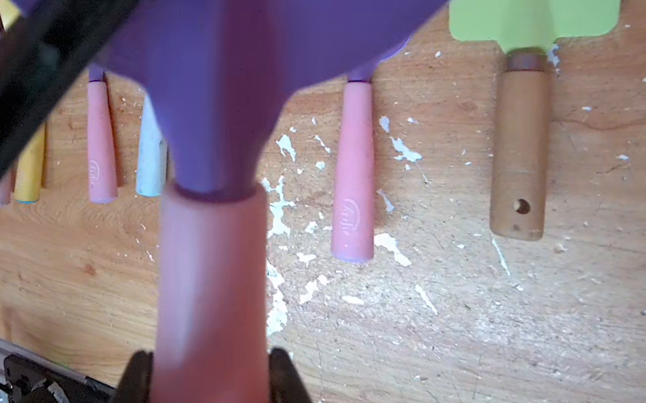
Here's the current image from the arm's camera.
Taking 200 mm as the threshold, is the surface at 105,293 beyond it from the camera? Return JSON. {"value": true}
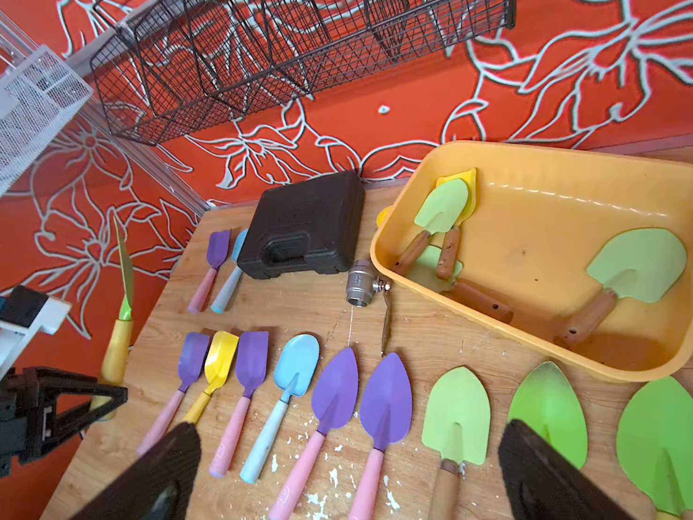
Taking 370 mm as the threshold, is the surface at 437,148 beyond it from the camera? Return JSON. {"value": true}
